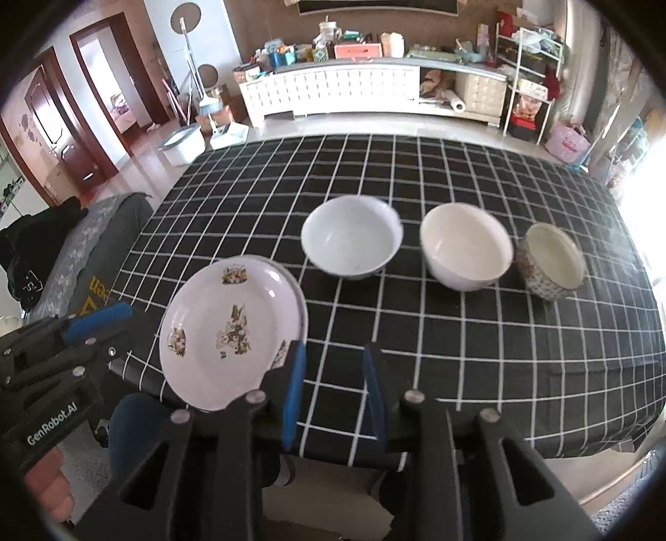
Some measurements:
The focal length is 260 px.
1. Looking at this photo, what's the depth of the spot at [160, 99]? No need to be exact. Answer in a sentence.
The image puts the spot at [160, 99] at a depth of 2.1 m.
2. Looking at this photo, what's the depth of the spot at [133, 188]? No need to be exact. Answer in a sentence.
The image puts the spot at [133, 188] at a depth of 1.5 m.
3. Looking at this photo, what's the depth of the spot at [188, 139]? No need to be exact. Answer in a sentence.
The image puts the spot at [188, 139] at a depth of 1.3 m.
